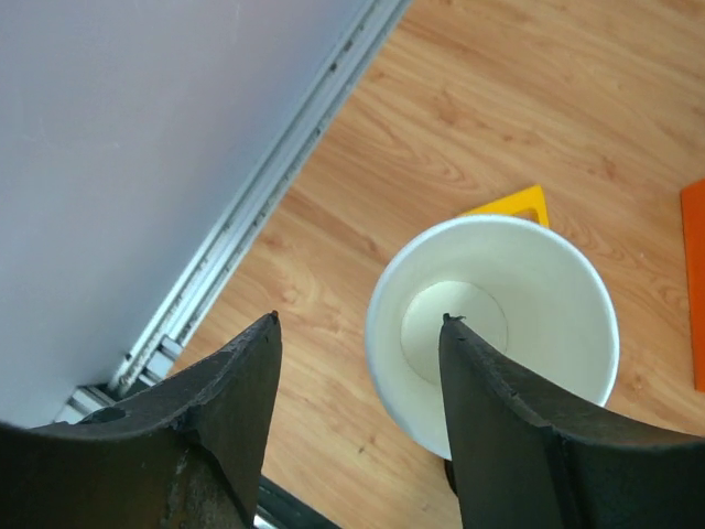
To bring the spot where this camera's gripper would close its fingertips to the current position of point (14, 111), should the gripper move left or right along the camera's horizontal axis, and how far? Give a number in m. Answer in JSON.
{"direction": "left", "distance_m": 0.194}

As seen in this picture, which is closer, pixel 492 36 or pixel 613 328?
pixel 613 328

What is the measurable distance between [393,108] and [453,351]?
45.4cm

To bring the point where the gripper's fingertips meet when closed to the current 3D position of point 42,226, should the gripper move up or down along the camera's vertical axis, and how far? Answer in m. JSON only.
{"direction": "up", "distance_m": 0.045}

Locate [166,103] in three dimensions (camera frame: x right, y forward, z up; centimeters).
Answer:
(-14.7, 38.1, 12.8)

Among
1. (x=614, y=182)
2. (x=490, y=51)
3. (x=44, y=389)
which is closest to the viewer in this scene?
(x=44, y=389)

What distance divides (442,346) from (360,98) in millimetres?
451

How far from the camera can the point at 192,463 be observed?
7.2 cm

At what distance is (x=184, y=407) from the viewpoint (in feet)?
0.26

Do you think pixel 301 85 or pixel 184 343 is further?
pixel 301 85

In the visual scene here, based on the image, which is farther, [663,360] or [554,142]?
[554,142]

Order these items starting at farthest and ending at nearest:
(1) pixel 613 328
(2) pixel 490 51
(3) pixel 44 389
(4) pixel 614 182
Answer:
(2) pixel 490 51
(4) pixel 614 182
(3) pixel 44 389
(1) pixel 613 328

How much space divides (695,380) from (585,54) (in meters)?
0.37

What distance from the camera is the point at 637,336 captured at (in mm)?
474

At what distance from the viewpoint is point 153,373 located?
51.6cm

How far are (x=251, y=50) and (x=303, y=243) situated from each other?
0.19m

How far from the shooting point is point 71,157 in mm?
326

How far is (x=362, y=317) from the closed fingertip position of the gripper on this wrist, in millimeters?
349

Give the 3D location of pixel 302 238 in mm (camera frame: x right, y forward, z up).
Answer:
(-54, 515, 28)

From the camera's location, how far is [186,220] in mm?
505

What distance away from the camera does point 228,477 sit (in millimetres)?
91

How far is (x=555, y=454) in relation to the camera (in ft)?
0.20

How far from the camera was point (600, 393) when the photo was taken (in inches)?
6.44

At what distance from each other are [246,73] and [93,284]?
0.24m

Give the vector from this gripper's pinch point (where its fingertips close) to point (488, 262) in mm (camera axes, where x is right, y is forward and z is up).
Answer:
(61, 71, 20)

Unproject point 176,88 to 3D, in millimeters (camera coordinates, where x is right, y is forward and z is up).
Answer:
(-139, 381, 139)

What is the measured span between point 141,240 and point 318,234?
17.5 cm
